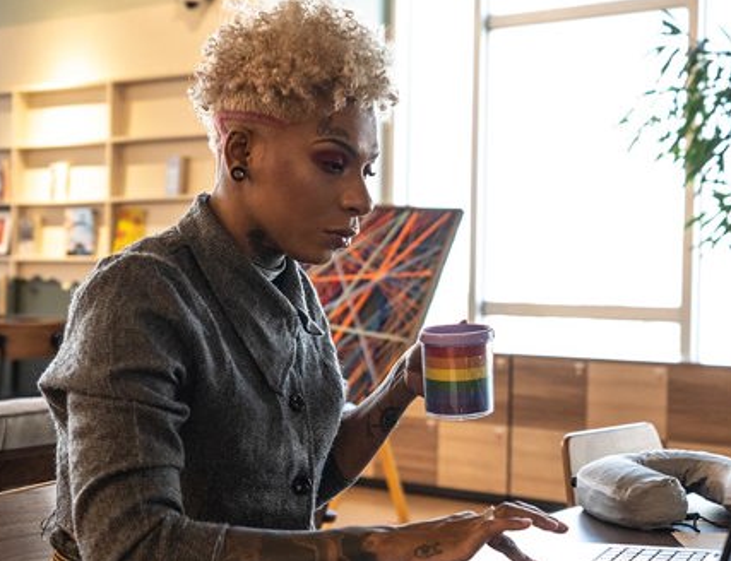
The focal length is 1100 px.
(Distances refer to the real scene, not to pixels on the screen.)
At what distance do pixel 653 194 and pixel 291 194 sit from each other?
4996 mm

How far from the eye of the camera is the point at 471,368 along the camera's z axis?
1393 millimetres

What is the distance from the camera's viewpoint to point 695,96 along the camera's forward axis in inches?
187

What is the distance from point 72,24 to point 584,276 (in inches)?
141

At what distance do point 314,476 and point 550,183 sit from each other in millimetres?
5171

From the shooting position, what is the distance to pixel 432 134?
6.82 m

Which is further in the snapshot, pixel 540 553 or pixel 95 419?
pixel 540 553

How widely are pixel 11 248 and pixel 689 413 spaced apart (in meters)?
4.56

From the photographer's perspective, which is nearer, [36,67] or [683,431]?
[683,431]

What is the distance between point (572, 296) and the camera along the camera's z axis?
6.31m

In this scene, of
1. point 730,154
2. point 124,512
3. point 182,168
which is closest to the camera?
point 124,512

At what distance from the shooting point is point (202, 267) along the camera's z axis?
4.45ft

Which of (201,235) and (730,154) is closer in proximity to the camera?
(201,235)

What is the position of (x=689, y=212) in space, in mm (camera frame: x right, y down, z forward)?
(1734, -362, 5887)

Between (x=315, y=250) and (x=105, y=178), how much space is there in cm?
574

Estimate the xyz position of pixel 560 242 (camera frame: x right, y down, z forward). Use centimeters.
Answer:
(113, -22, 638)

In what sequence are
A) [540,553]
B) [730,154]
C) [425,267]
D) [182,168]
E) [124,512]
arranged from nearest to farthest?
1. [124,512]
2. [540,553]
3. [425,267]
4. [730,154]
5. [182,168]

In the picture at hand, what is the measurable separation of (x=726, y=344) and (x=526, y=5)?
2258mm

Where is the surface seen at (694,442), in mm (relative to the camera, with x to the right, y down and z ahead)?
(1477, 727, 4923)

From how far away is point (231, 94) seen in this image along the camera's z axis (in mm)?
1367

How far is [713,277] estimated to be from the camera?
587 cm

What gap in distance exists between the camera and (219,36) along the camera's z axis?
139 centimetres

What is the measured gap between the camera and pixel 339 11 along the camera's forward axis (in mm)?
1411
